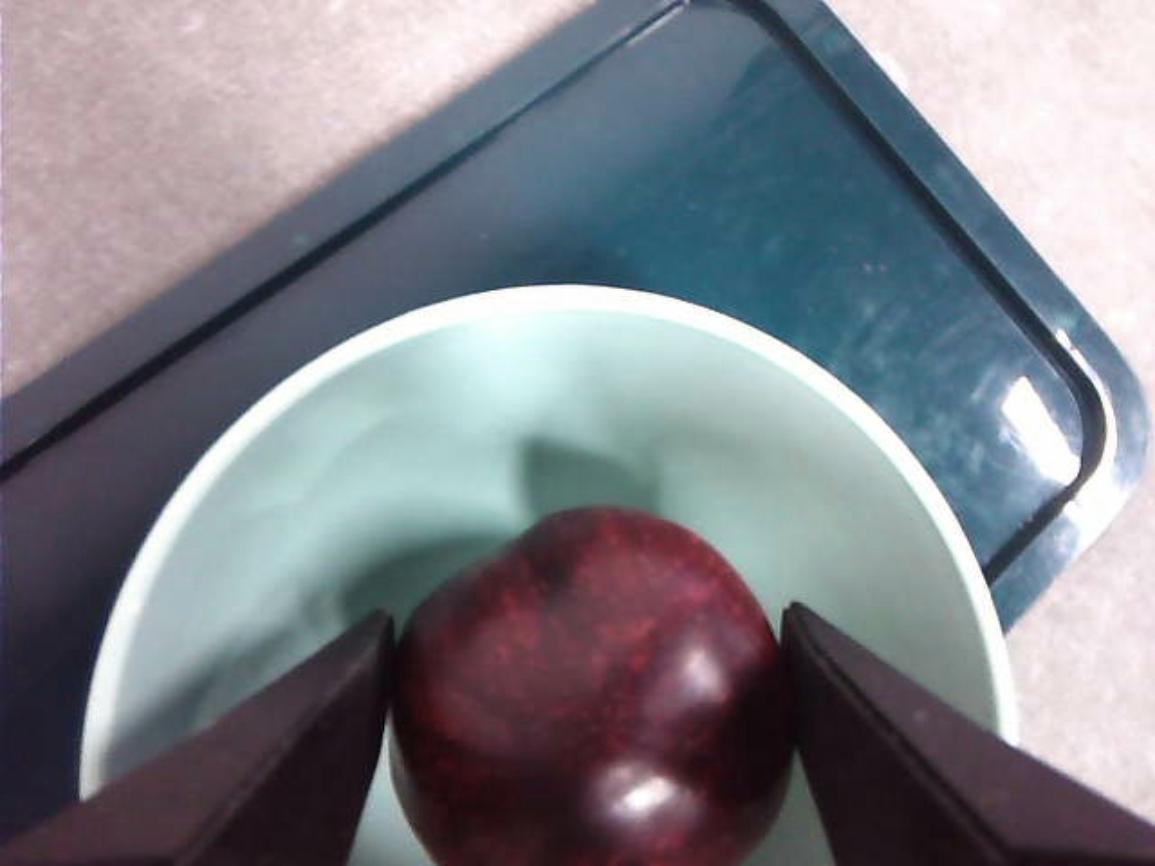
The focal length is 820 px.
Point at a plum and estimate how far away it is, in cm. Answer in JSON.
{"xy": [594, 697], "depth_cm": 9.5}
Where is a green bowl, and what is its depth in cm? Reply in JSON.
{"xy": [271, 469], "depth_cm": 11.4}
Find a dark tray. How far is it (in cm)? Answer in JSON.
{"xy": [811, 199], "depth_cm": 19.0}
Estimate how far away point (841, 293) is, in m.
0.187
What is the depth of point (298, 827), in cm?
9.1
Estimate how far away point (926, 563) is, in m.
0.123
